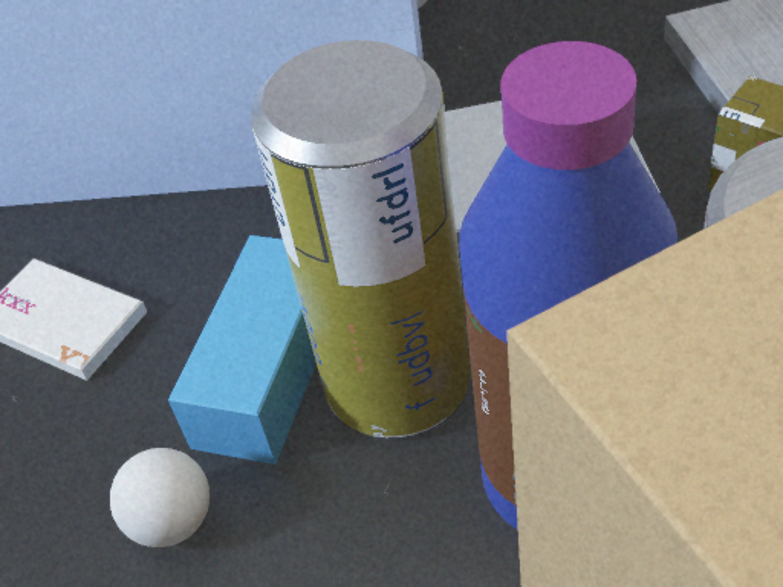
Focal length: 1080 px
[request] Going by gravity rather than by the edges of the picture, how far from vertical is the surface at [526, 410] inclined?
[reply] 0 deg
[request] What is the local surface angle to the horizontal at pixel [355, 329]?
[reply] 90 deg
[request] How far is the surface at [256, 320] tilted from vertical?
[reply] 90 deg
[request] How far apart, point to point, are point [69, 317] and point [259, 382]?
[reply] 10.5 cm
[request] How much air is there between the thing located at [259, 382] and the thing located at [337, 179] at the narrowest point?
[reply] 0.6 cm
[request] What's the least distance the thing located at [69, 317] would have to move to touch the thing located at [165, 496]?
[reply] 6.0 cm
